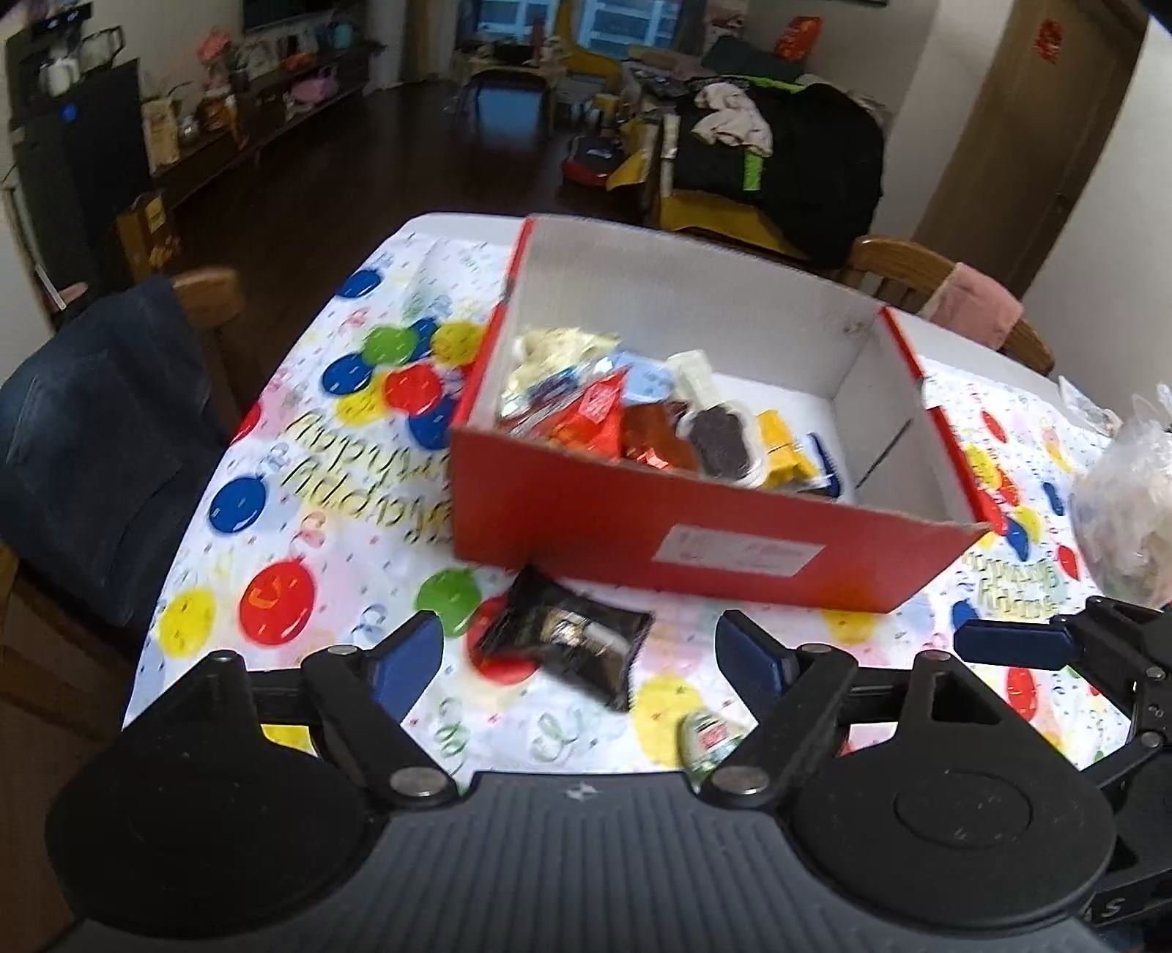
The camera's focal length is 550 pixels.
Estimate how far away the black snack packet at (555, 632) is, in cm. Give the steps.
Actual span ≈ 7.1 cm
Endpoints: (499, 613), (634, 660)
Span in pixels = sqrt((634 - 499)^2 + (660 - 613)^2) = 143 px
Distance = focal length * actual span / span in pixels = 550 * 7.1 / 143 = 27.3 cm
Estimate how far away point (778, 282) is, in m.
0.37
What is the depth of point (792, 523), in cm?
23.7
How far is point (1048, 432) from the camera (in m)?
0.51
